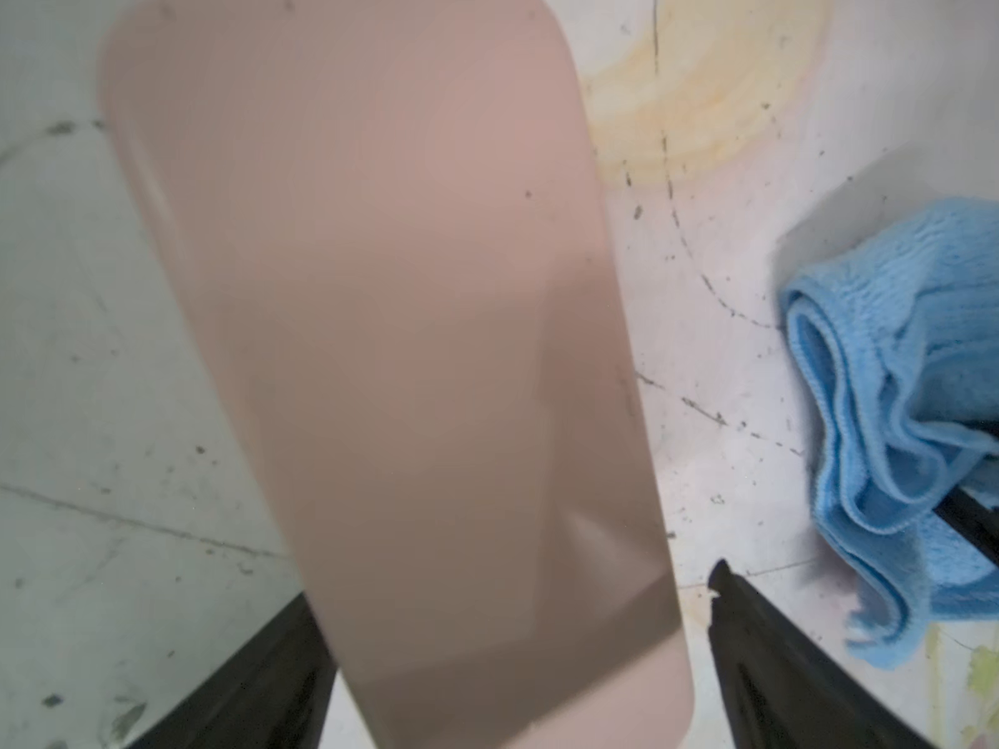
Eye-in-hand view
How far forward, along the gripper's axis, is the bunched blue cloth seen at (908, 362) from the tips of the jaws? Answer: It's 53 mm.
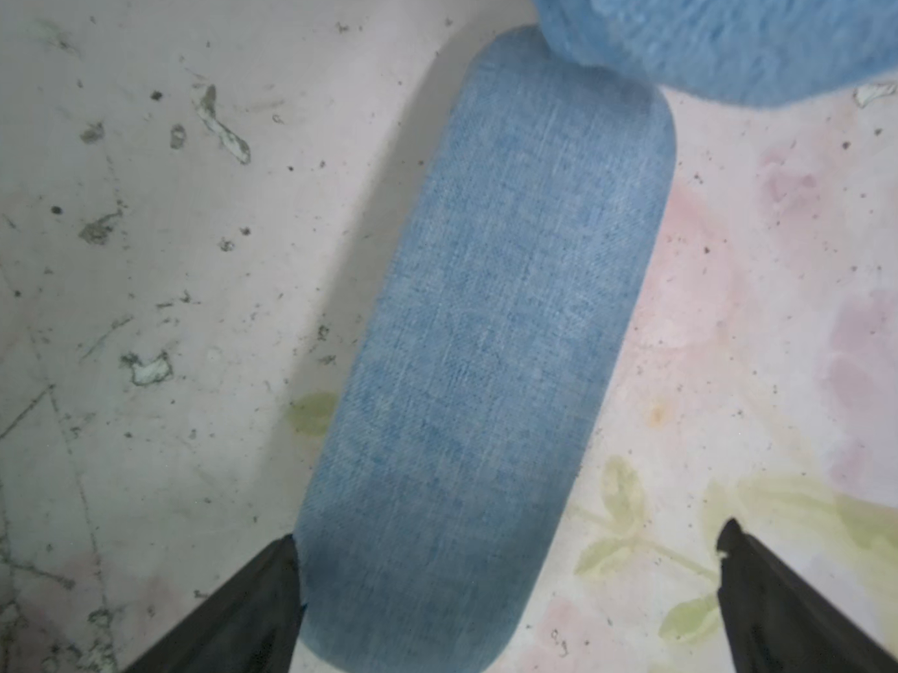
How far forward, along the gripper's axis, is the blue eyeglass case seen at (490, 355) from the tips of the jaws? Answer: It's 25 mm.
